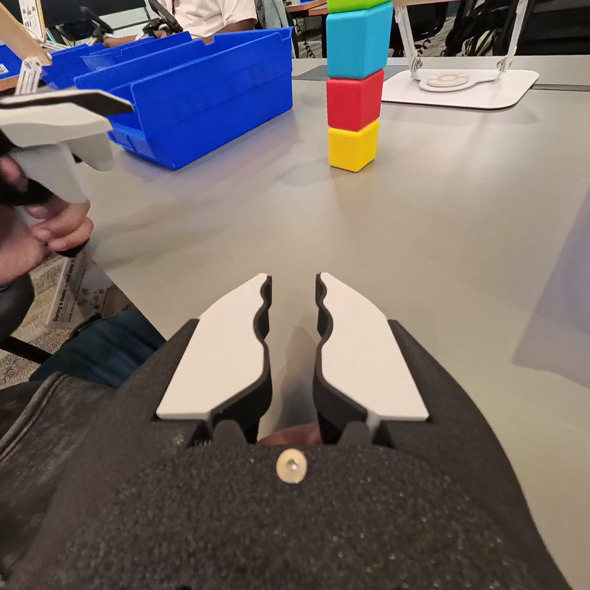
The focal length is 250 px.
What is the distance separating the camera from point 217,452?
0.05 metres

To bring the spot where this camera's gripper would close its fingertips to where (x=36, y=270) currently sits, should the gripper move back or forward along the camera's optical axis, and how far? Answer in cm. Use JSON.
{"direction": "forward", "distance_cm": 135.3}

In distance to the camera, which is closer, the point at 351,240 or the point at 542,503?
the point at 542,503

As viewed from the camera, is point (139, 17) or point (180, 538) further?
point (139, 17)

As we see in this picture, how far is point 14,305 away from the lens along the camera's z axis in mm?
238

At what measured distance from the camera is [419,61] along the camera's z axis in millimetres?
435

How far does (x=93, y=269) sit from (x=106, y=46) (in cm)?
130.9

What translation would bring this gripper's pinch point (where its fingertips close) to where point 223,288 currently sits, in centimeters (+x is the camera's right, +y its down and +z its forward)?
(-5.9, 0.4, 6.4)

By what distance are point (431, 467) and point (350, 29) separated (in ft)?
0.98

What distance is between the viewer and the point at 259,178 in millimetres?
315

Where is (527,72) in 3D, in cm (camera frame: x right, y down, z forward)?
(36.7, -35.1, 39.1)

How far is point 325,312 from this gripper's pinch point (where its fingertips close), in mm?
50

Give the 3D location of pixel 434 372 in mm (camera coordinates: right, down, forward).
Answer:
(41, 23, 74)

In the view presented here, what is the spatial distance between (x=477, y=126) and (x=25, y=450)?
1.993ft

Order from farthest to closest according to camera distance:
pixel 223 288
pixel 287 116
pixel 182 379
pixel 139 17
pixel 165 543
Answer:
pixel 139 17
pixel 287 116
pixel 223 288
pixel 182 379
pixel 165 543

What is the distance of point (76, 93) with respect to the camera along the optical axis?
189mm

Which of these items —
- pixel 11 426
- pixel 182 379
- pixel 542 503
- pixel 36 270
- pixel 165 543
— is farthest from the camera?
pixel 36 270

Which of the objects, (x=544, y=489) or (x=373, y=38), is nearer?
(x=544, y=489)

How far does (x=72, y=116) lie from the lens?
0.16 meters

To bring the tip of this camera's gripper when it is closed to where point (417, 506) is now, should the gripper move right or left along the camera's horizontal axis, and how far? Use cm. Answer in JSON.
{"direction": "right", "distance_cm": 2.2}

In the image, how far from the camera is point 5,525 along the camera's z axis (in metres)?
0.18

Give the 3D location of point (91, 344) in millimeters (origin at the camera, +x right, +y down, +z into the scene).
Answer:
(-284, 68, 344)

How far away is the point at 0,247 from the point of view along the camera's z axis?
207 mm

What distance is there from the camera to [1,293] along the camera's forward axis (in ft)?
0.75

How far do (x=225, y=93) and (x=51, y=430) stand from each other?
45.8 centimetres

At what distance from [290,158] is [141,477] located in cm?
36.5

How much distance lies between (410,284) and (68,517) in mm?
193
